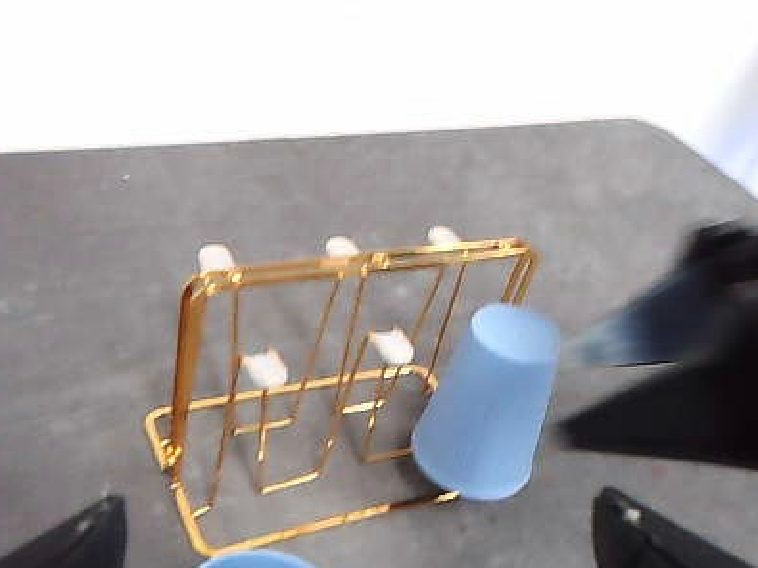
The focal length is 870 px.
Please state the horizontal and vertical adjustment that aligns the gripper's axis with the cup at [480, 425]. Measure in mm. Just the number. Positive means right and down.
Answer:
(75, 164)
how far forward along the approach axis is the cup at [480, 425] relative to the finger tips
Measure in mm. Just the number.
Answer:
373
